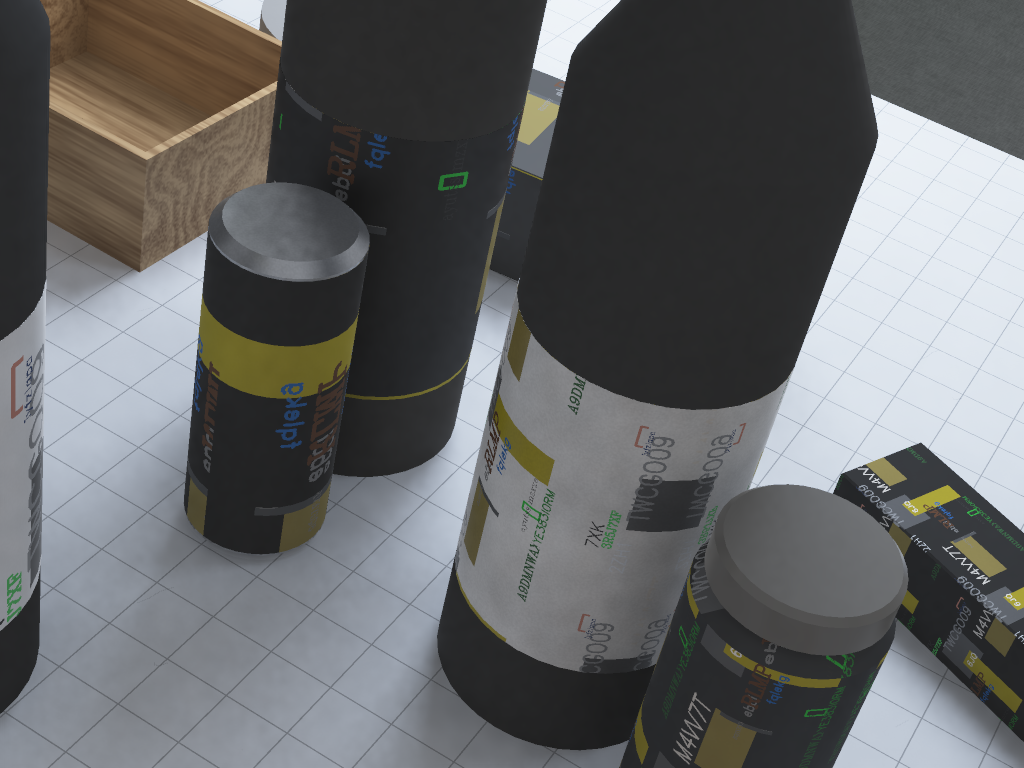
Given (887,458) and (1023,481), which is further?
(1023,481)

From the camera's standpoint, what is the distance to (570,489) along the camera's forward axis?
1.696ft

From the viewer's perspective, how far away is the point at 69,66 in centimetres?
86.0

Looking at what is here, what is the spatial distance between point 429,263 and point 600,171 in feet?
0.535

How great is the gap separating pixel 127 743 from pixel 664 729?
0.583 ft

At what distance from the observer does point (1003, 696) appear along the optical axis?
2.068 ft

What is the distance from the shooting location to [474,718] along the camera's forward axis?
59.0 cm

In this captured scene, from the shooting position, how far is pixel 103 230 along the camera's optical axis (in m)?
0.746

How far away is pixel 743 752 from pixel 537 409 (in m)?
0.116

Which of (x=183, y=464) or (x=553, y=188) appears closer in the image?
(x=553, y=188)

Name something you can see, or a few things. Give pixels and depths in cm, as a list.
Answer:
- jar [773, 636]: 46.1 cm

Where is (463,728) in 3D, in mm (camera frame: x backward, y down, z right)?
(-586, 118, -17)

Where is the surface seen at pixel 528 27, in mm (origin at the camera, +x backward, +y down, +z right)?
(-572, -119, 6)

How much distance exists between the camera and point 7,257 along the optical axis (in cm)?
44.5

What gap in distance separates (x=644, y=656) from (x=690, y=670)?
0.079m

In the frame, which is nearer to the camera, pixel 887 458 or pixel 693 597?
pixel 693 597

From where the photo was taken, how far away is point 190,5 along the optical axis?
821 mm

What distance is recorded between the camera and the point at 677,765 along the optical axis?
0.502 m
